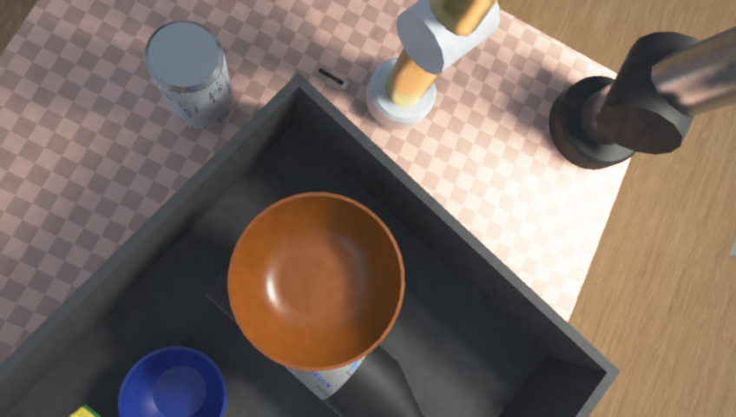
The camera is separated from the can seen at <191, 73> by 18 in.
Measured point to point, the can seen at <191, 73> and the bowl seen at <316, 281> are 8 in apart.
In the depth comparison of the bowl seen at <316, 281> and the bolt seen at <334, 78>, the closer one is the bowl.
The spot at <608, 26> appears at a camera distance of 63 in.
